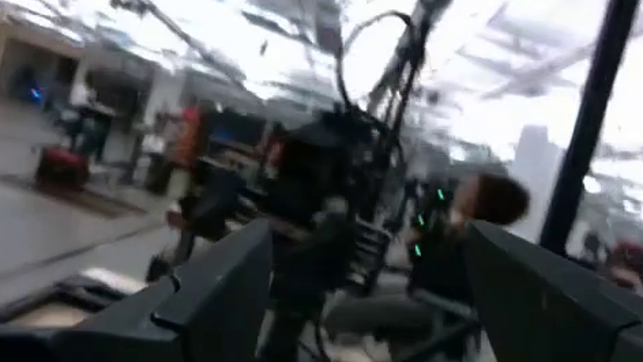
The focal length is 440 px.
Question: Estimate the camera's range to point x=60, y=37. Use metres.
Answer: Approx. 5.022 metres.

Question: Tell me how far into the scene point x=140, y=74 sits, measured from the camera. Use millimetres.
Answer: Approx. 5098 millimetres.

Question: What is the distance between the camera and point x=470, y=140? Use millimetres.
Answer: Approx. 4300 millimetres.

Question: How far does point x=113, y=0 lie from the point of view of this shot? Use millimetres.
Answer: Approx. 5042 millimetres.

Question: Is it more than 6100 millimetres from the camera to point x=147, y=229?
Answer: No.

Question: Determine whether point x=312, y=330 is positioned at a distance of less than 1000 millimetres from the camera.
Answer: Yes.

